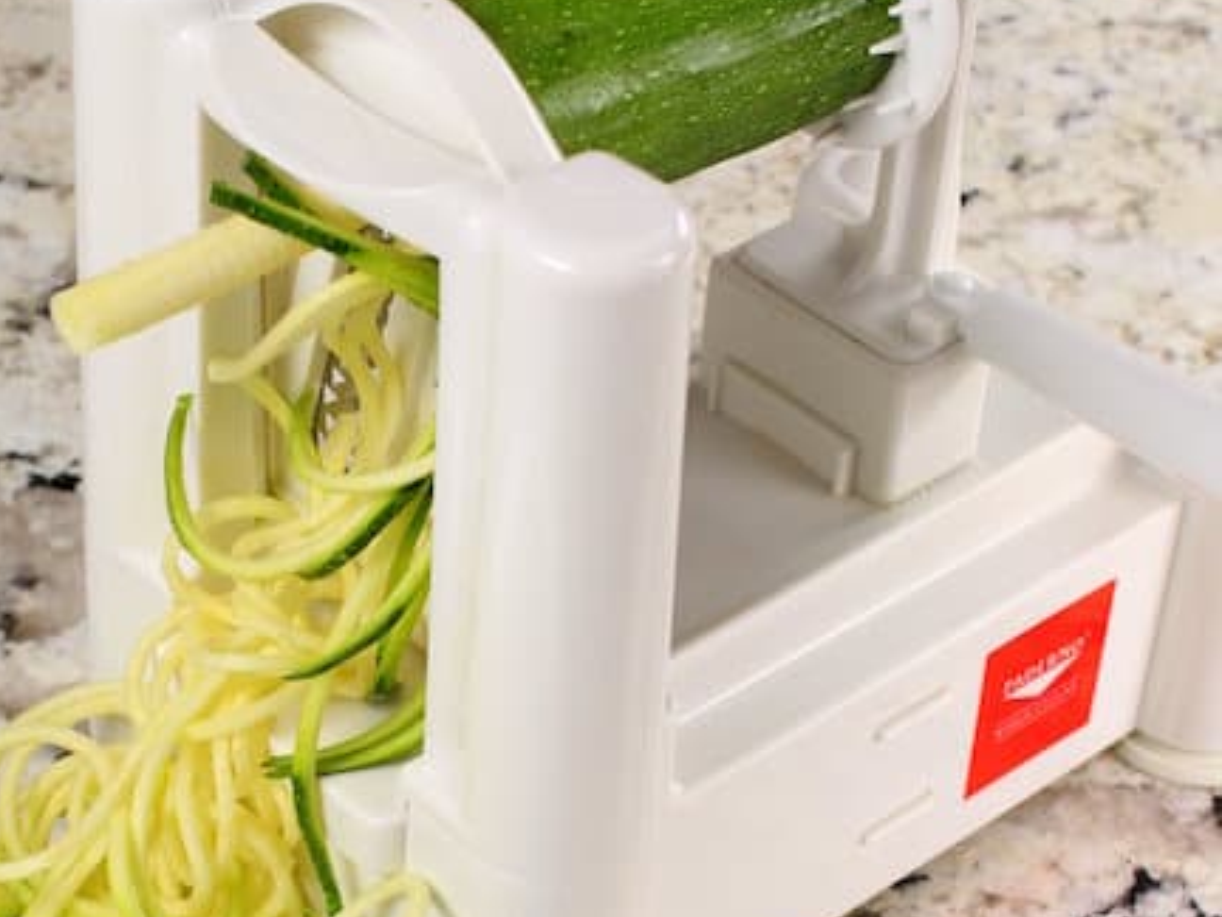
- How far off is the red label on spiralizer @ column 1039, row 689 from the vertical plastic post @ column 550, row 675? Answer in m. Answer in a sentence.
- The segment joining the vertical plastic post @ column 550, row 675 and the red label on spiralizer @ column 1039, row 689 has a length of 0.185 meters.
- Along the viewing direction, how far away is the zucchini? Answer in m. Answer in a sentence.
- The zucchini is at a depth of 0.860 meters.
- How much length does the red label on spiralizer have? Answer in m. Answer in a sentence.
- The true length of the red label on spiralizer, not its pixel size, is 0.055 meters.
